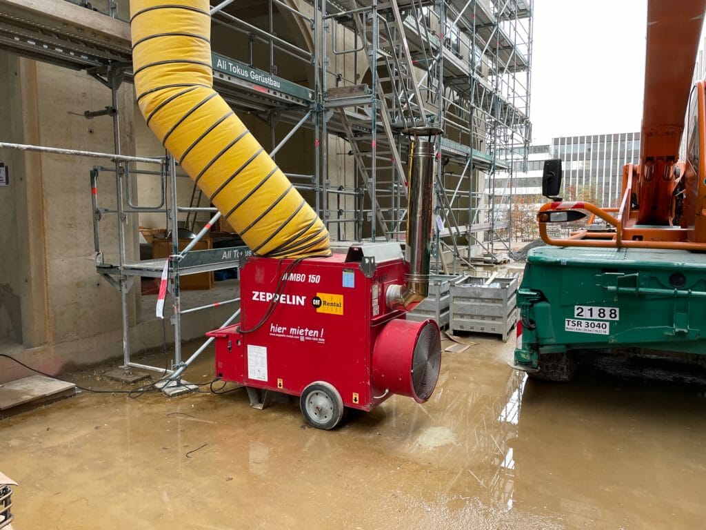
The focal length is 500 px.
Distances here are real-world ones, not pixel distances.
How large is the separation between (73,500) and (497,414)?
335cm

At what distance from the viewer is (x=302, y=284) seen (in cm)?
420

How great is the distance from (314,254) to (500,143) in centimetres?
1376

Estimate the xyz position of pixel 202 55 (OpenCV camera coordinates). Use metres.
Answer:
(-1.24, -1.73, 4.09)

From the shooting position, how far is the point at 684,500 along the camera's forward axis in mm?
3109

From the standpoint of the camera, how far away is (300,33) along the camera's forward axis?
8.20 meters

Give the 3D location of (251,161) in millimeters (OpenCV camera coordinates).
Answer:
(-836, -847, 4078)

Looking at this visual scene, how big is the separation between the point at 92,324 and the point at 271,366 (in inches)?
107

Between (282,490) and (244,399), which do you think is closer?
(282,490)

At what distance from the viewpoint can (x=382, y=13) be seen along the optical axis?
27.0ft

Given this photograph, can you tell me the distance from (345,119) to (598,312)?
4.64 metres

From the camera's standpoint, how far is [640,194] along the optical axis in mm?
5699

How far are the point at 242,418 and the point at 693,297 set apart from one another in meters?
3.79

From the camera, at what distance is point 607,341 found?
408cm

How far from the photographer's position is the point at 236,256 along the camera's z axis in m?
5.81

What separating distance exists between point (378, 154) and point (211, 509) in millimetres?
9720

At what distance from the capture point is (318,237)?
4.44m

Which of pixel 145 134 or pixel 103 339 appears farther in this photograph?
pixel 145 134

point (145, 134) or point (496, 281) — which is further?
point (145, 134)

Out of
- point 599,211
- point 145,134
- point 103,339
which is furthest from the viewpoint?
point 145,134

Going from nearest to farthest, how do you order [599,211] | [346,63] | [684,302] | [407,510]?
1. [407,510]
2. [684,302]
3. [599,211]
4. [346,63]

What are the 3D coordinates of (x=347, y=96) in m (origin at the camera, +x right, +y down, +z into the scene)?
(-0.07, -2.23, 6.55)

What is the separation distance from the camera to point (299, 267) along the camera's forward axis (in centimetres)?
421
